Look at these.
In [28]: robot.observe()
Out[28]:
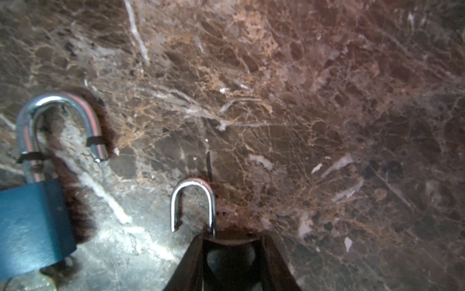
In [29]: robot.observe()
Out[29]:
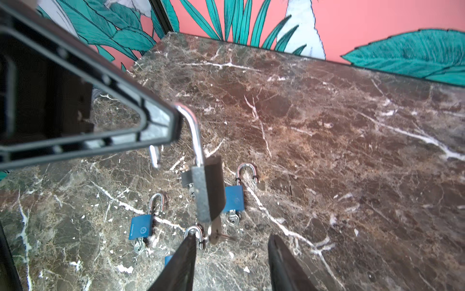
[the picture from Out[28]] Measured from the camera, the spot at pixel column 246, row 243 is 86 mm away.
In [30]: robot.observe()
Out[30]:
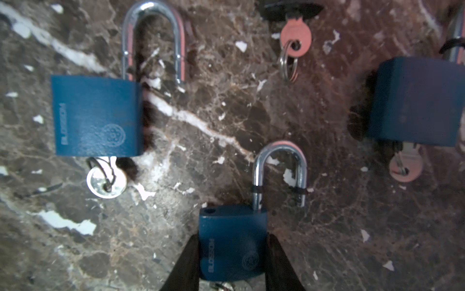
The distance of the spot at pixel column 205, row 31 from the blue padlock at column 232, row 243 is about 103 mm.
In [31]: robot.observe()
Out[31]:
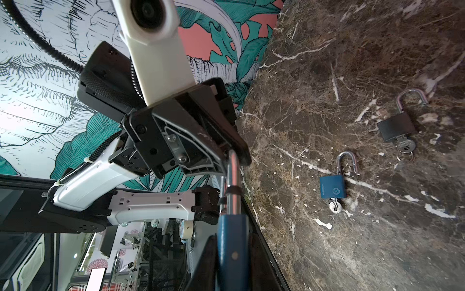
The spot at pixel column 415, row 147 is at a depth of 203 mm.
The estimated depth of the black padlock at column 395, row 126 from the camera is 214 mm.
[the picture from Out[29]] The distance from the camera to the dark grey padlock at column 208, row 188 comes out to 80 mm.
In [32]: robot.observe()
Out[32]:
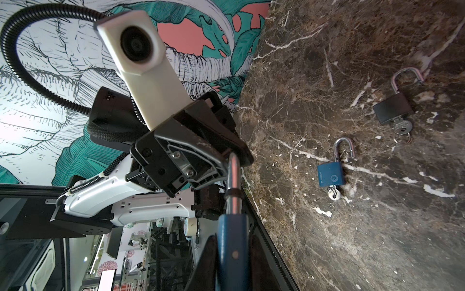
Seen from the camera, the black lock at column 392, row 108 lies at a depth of 208 mm.
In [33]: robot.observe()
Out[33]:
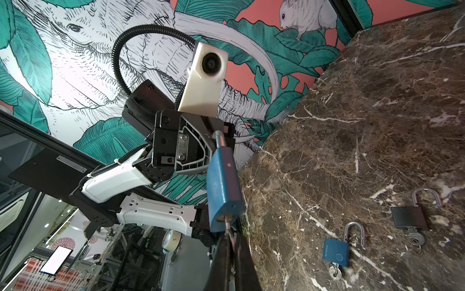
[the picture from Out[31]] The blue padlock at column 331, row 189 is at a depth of 267 mm.
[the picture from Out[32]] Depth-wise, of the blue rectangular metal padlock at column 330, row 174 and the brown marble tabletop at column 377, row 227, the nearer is the brown marble tabletop.
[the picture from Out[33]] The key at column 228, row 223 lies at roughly 98 mm from the camera.
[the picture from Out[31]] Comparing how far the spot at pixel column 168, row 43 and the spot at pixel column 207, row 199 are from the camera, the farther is the spot at pixel column 207, row 199.
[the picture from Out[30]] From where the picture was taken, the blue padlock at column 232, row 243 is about 79 mm away.
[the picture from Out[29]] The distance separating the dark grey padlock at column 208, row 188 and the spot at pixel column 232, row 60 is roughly 479 mm.
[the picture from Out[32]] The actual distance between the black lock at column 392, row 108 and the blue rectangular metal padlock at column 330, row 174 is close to 112 mm.
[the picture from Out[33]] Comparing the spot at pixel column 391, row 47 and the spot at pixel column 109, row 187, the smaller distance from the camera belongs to the spot at pixel column 109, row 187.
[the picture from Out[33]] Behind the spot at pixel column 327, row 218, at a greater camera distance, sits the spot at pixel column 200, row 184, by 474 mm.
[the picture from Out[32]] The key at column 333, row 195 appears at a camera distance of 263 mm.
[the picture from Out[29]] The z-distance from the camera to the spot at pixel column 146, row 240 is 285 mm.
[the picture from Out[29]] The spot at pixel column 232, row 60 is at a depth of 479 mm.
